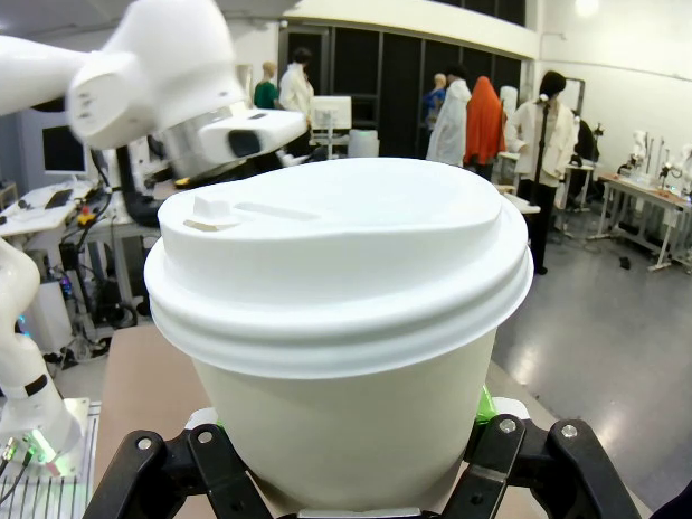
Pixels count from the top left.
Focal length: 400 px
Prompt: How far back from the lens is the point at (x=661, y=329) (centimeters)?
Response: 252.9 cm

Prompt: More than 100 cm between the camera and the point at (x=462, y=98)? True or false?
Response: true

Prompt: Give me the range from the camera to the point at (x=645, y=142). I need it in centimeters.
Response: 389.1 cm

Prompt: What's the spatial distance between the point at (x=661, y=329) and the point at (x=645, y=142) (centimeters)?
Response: 267.1 cm

